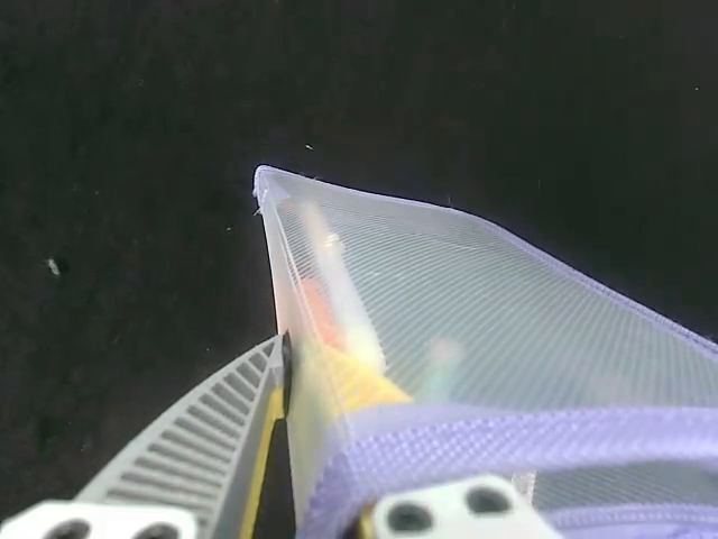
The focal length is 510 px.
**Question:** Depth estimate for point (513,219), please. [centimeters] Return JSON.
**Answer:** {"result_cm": 29.5}

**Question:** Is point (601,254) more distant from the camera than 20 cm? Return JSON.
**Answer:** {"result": true}

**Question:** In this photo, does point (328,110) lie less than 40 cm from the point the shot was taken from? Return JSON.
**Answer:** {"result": true}

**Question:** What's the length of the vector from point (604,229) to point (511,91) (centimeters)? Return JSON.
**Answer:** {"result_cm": 9.9}

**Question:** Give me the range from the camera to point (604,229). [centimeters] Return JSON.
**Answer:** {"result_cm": 30.5}

